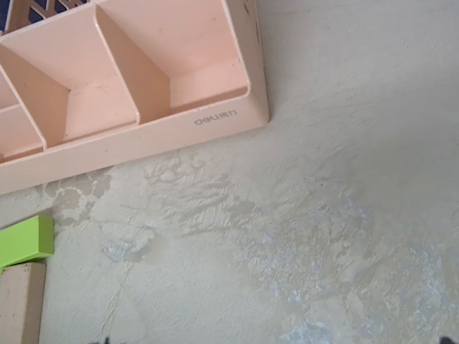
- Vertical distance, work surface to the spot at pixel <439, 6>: 0 millimetres.
